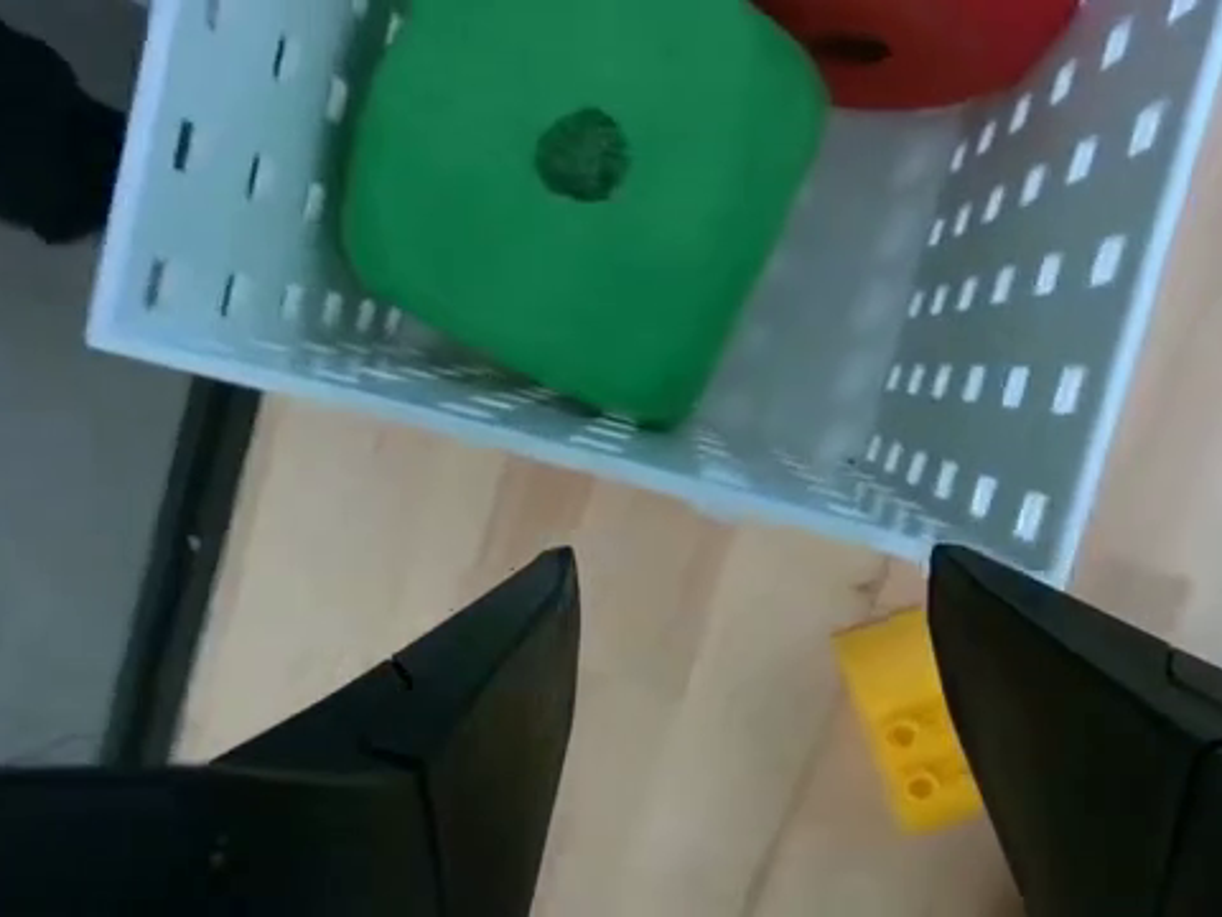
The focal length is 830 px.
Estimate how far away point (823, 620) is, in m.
0.243
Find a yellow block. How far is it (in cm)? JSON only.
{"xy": [915, 727], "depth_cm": 22.5}
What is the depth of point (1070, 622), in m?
0.081
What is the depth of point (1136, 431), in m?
0.239
